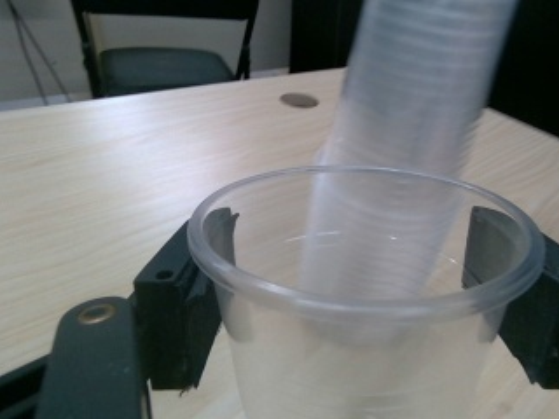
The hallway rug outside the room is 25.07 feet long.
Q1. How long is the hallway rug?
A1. 25.07 feet.

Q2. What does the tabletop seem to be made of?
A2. It seems to be made of light wood or a wood-look laminate.

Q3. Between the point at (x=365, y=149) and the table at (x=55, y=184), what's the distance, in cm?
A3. 25.4

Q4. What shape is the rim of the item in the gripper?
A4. Round, like a circle.

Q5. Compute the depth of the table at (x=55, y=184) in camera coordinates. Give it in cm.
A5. 29.5

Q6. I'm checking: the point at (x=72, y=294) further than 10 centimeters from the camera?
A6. yep

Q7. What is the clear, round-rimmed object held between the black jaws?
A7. It is a clear cup.

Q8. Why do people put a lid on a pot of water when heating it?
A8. A lid traps heat so the water boils faster.

